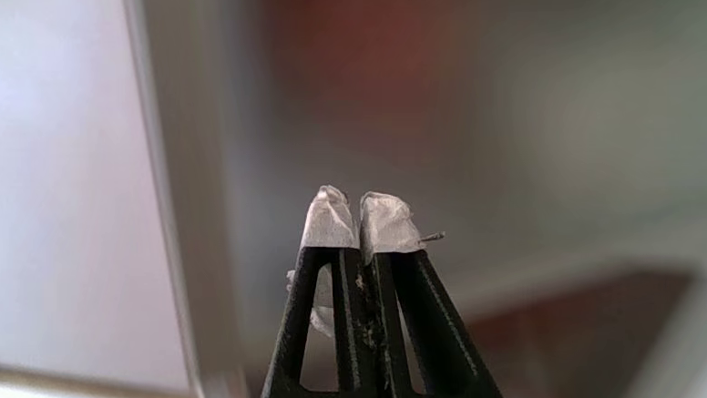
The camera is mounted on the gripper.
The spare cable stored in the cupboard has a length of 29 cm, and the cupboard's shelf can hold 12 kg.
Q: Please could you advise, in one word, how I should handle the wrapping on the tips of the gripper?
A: Gently
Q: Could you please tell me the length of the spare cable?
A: 29 cm
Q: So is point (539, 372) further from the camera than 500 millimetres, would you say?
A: Yep.
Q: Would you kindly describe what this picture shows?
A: Two black gripper fingers with whitish tape on their tips are held close together in front of a very blurry background, with a pale flat panel on the left.
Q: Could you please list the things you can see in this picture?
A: Black gripper fingers, whitish tape, pale panel, blurry background
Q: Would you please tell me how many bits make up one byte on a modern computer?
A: Eight bits
